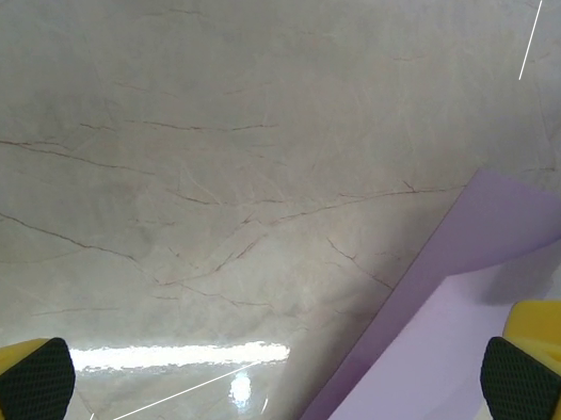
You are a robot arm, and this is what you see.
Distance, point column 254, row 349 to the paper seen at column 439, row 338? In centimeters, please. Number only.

8.7

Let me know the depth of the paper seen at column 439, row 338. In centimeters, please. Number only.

18.8

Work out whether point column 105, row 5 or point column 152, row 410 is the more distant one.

point column 152, row 410

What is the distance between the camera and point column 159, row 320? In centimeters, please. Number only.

13.6

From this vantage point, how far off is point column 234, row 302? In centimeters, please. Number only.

14.8

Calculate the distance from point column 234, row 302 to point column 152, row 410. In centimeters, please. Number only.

4.5

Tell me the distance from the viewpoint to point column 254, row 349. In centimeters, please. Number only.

15.5

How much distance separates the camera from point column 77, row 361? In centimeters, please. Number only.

12.7

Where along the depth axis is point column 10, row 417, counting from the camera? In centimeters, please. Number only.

7.3

